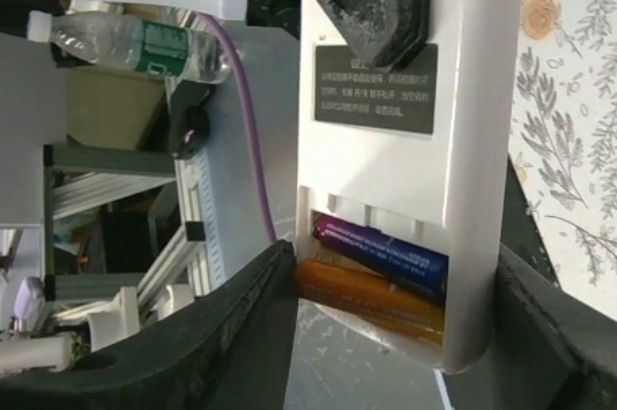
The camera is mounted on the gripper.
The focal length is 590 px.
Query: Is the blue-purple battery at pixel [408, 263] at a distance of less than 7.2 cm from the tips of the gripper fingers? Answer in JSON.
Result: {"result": true}
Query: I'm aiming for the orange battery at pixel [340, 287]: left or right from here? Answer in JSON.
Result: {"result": "left"}
